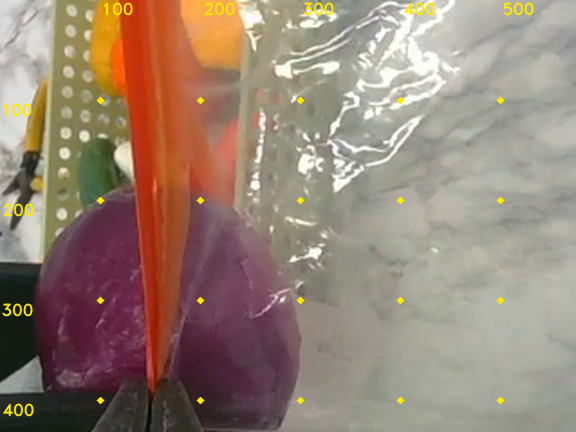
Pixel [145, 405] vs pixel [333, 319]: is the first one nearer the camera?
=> Yes.
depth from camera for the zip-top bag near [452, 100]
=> 386 millimeters.
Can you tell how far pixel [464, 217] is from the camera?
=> 374 millimeters.
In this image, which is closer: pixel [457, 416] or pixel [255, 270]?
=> Pixel [255, 270].
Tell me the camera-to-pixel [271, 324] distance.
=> 162 millimeters.
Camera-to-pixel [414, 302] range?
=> 388 millimeters.
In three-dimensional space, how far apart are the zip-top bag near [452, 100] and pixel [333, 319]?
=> 136 millimeters.
